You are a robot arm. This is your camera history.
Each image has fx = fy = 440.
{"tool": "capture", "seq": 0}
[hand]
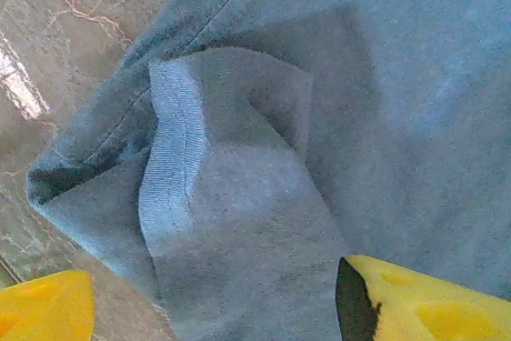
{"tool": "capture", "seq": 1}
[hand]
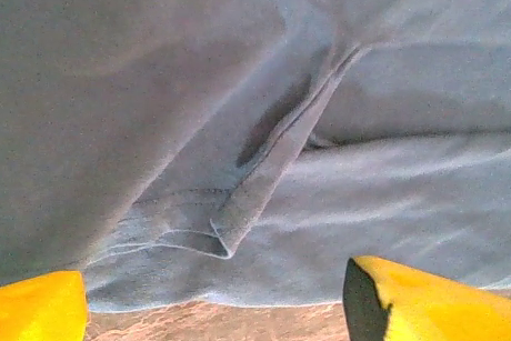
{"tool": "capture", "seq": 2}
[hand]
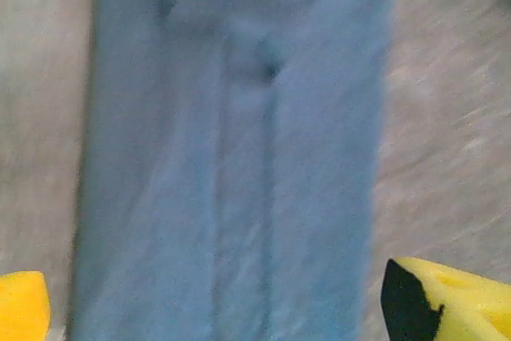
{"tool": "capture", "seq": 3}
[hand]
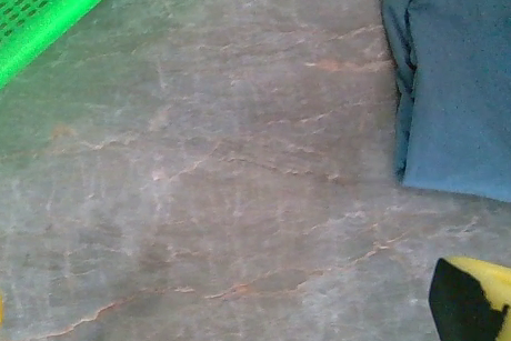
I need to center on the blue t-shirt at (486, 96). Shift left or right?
Right
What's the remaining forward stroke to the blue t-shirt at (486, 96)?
32.5cm
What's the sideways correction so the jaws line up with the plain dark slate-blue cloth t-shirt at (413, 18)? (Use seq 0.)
6.8cm to the right
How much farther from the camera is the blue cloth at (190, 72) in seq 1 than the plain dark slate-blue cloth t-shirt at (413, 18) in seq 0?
2.8cm
